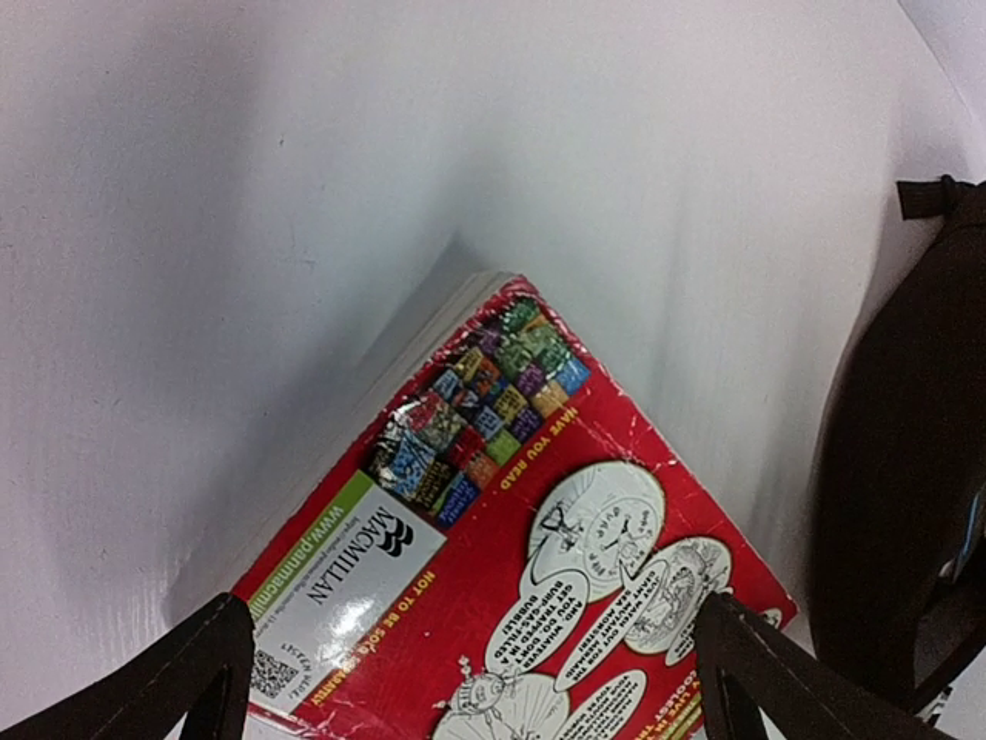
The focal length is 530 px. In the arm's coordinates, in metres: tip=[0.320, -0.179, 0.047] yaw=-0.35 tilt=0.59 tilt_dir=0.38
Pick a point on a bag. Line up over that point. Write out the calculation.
Bag: at (911, 463)
Where the gripper would land: (428, 568)
Error right in the picture ≈ 0.215 m
Error up in the picture ≈ -0.002 m
Picture right, in the arm's axes = (cos(yaw), sin(yaw)) = (cos(-0.35), sin(-0.35)) = (0.939, -0.343)
Picture up, in the arm's axes = (-sin(yaw), cos(yaw)) = (0.343, 0.939)
Move = error right × picture right + error up × picture up = 0.215 × (0.939, -0.343) + (-0.002) × (0.343, 0.939) = (0.201, -0.076) m
Target = tip + move = (0.320, -0.179) + (0.201, -0.076) = (0.521, -0.255) m
Length of the move = √(0.201² + (-0.076)²) = 0.215 m
Lined up to begin with (within 0.02 m)? 0.215 ≥ 0.02, so no
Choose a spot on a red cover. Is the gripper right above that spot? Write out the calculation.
Red cover: at (523, 571)
Where the gripper would land: (428, 568)
Error right in the picture ≈ 0.026 m
Error up in the picture ≈ -0.007 m
Picture right, in the arm's axes = (cos(yaw), sin(yaw)) = (cos(-0.35), sin(-0.35)) = (0.939, -0.343)
Picture up, in the arm's axes = (-sin(yaw), cos(yaw)) = (0.343, 0.939)
Move = error right × picture right + error up × picture up = 0.026 × (0.939, -0.343) + (-0.007) × (0.343, 0.939) = (0.022, -0.015) m
Target = tip + move = (0.320, -0.179) + (0.022, -0.015) = (0.342, -0.194) m
Length of the move = √(0.022² + (-0.015)²) = 0.027 m
Lined up (within 0.02 m)? 0.027 ≥ 0.02, so no
